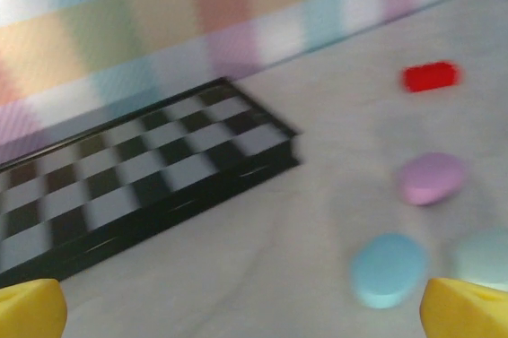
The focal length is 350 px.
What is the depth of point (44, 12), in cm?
43.1
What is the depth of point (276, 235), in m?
0.318
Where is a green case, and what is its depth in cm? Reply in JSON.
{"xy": [497, 257], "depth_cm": 23.8}
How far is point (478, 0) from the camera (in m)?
0.657
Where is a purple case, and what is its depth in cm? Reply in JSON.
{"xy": [431, 177], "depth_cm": 30.6}
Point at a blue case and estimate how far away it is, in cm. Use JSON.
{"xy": [389, 267], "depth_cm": 24.8}
